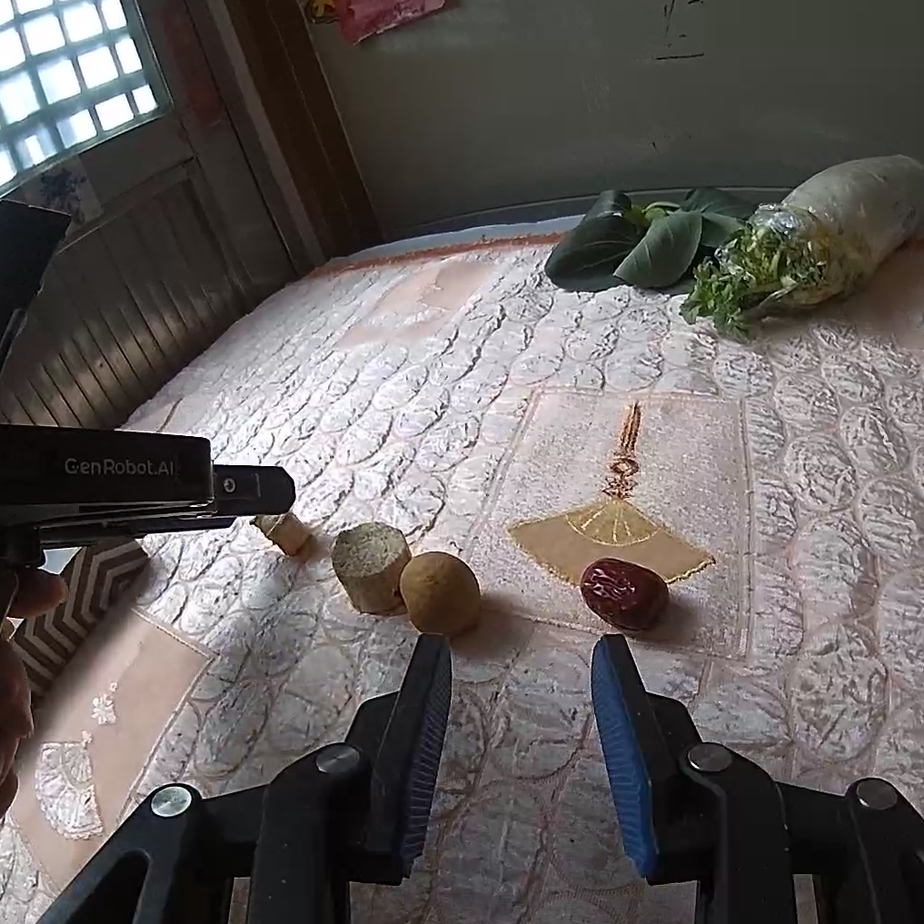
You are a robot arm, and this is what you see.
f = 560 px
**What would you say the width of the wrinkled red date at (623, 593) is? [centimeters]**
2.0 cm

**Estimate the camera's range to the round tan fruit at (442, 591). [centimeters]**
17.4 cm

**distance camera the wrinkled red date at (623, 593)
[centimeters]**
16.2 cm

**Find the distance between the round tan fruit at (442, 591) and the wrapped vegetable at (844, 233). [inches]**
11.0 in

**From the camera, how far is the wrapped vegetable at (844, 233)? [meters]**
0.240 m

